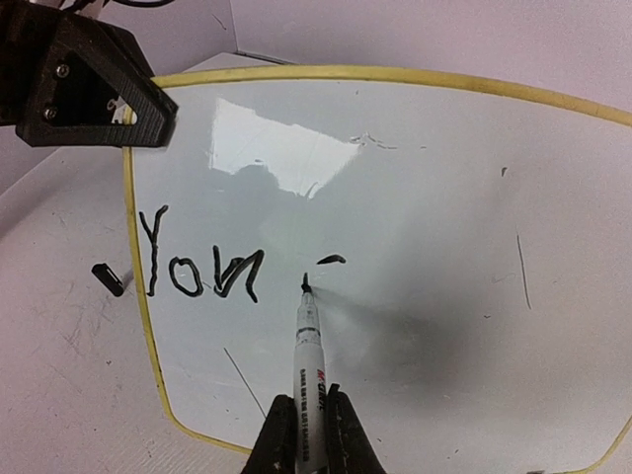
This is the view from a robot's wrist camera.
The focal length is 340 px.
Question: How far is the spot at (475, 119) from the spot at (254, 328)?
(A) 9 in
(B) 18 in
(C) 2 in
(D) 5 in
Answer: D

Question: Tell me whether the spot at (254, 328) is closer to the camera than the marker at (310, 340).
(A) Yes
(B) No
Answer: B

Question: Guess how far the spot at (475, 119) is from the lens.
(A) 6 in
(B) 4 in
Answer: B

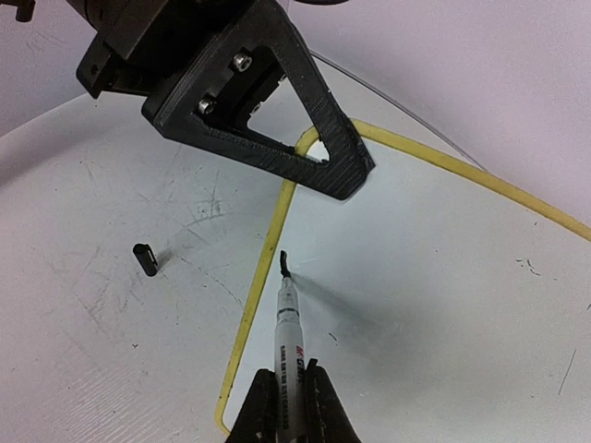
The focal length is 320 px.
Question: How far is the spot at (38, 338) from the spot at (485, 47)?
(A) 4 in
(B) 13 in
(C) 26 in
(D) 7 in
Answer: C

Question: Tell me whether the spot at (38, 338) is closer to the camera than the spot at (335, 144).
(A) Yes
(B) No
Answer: B

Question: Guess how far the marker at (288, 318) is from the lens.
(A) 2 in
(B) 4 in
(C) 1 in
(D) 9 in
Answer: B

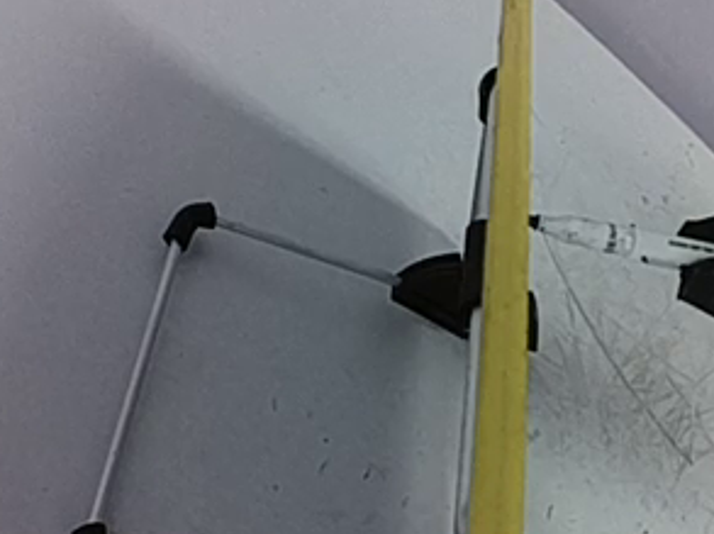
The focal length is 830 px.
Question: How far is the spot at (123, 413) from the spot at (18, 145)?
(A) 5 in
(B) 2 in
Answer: A

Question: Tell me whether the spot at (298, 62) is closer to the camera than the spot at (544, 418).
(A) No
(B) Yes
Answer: A

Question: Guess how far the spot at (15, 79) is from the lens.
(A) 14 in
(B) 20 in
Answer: A

